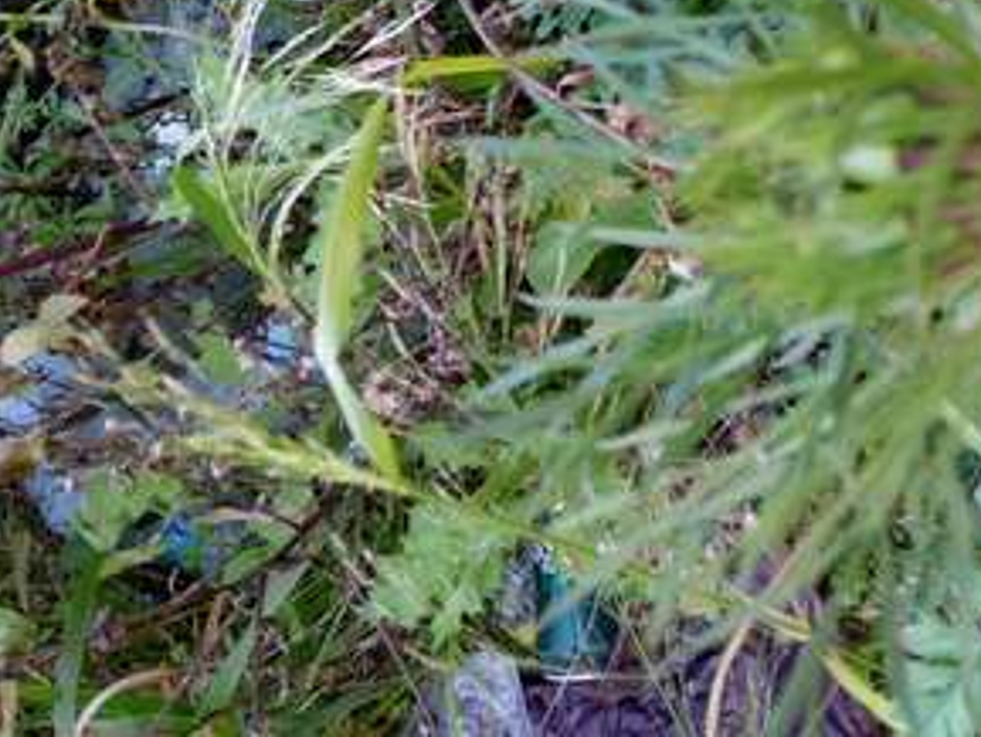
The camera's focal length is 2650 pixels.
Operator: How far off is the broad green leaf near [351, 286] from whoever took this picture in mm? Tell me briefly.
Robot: Measured from the camera, the broad green leaf near [351, 286] is 713 millimetres away.
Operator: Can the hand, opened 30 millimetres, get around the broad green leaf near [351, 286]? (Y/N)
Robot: Y
